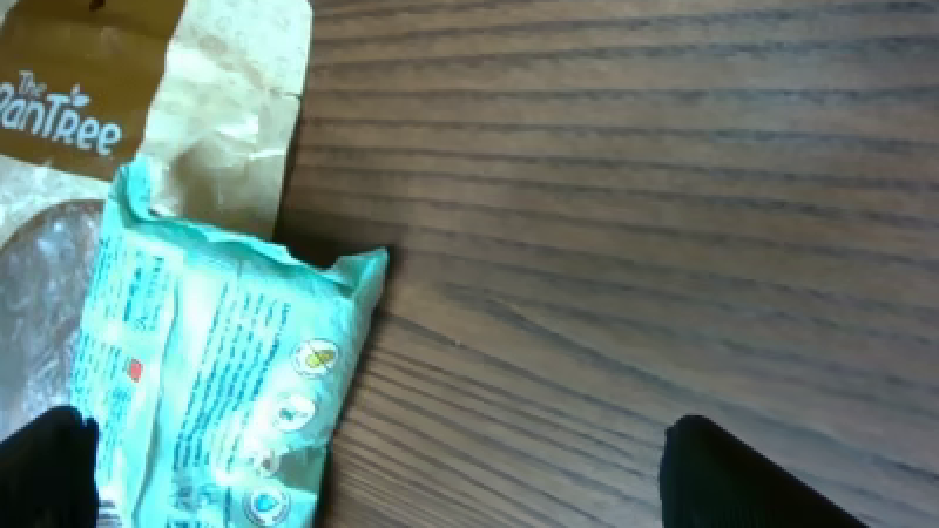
Operator: If someone blew on the packet located at (x=224, y=327) from the side facing the middle of the photo, which way would it drift in the image, left or right? Return JSON.
Robot: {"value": "left"}
Operator: Which image direction, left or right, takes a centred tool away from the tan snack pouch? Return JSON.
Robot: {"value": "right"}
Operator: Which way should the camera turn, right or left, for the tan snack pouch to still be visible after whatever is at the centre of the current view has left the frame? Return JSON.
Robot: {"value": "left"}
Operator: Would the packet located at (x=224, y=327) survive a crop that discards everything to the right of the gripper? Return JSON.
Robot: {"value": "yes"}
